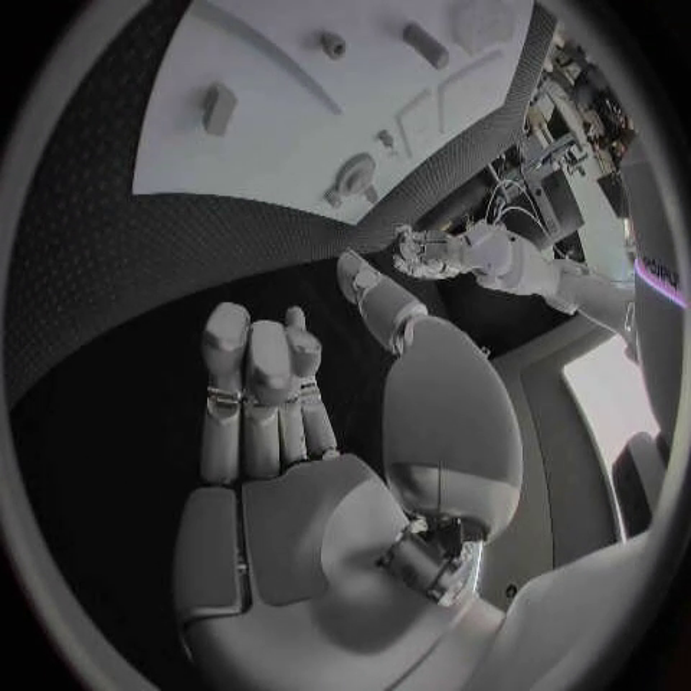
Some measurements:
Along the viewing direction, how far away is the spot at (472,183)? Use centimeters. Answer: About 93.2 centimeters
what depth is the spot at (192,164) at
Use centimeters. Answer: About 9.7 centimeters
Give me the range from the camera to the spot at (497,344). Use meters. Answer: About 2.465 meters
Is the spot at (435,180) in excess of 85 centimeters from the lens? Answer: No
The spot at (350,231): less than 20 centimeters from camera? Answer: No
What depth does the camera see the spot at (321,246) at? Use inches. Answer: About 16.1 inches
